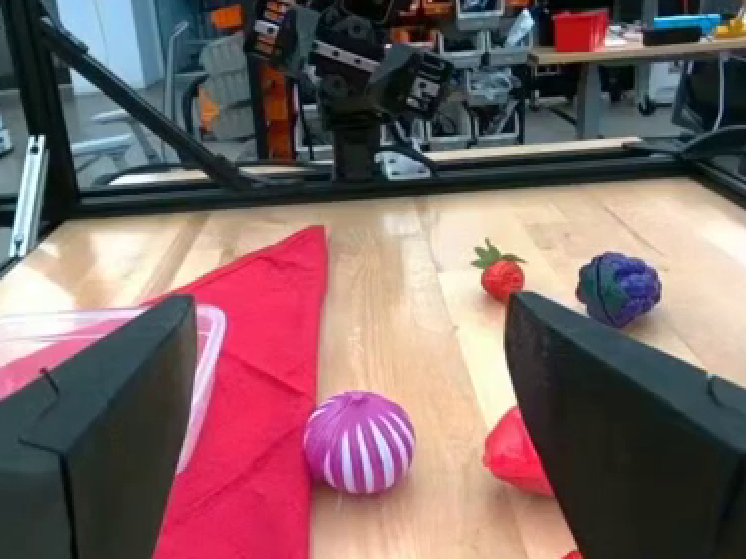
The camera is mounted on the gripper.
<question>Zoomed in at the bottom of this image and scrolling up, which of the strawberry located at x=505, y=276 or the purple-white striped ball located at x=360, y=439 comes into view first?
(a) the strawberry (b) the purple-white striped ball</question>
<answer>b</answer>
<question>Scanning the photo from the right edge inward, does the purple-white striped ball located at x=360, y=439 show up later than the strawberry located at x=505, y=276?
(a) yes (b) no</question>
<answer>a</answer>
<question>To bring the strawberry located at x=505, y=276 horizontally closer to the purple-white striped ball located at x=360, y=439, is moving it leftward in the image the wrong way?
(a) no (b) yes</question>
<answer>a</answer>
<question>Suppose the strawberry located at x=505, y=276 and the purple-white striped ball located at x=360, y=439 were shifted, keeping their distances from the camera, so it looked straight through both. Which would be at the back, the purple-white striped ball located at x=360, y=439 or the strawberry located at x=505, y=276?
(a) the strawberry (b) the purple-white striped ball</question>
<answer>a</answer>
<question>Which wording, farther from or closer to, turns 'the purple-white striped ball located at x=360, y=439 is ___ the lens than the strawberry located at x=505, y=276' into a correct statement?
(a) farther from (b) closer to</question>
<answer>b</answer>
